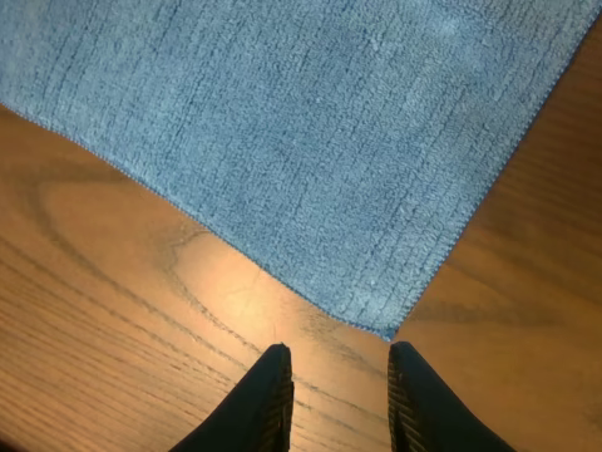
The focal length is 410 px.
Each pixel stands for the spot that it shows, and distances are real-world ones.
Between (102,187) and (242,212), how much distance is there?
3.42 inches

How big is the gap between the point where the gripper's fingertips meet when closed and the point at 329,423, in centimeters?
13.6

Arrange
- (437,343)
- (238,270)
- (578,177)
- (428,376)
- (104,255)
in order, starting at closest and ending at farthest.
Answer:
(428,376), (578,177), (437,343), (238,270), (104,255)

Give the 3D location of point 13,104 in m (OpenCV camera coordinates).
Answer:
(-0.166, -0.070, 0.248)

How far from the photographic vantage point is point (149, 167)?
226 millimetres

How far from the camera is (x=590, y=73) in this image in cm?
16.2

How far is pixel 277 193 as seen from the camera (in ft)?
0.678

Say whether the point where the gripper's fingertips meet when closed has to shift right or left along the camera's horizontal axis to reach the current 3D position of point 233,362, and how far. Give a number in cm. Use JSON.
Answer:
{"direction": "left", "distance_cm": 4.4}

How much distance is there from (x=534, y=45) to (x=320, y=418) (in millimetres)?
205

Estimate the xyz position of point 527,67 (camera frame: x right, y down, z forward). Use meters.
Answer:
(0.098, -0.069, 0.168)

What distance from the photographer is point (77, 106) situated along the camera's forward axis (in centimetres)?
23.6

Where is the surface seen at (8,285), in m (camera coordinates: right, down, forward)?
(-0.180, 0.037, 0.265)

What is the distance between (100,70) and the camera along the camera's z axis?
9.04 inches

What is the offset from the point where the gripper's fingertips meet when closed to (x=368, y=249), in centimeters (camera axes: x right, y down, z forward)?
(2.5, -2.3, 10.1)

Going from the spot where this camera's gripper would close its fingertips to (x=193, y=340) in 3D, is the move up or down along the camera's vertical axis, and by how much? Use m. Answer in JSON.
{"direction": "down", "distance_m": 0.029}

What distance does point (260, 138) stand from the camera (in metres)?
0.207

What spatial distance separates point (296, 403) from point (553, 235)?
0.498ft

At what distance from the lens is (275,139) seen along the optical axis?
20.4 cm

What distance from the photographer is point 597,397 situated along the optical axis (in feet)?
0.565

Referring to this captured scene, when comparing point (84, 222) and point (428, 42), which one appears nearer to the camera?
point (428, 42)

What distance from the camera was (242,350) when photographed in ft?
0.729

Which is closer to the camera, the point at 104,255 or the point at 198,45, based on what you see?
the point at 198,45

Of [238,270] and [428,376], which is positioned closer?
[428,376]

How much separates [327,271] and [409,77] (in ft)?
0.328

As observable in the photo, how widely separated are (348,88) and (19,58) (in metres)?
0.192

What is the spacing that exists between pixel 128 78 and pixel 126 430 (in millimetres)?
202

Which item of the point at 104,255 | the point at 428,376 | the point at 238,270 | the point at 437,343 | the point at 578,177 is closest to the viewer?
the point at 428,376
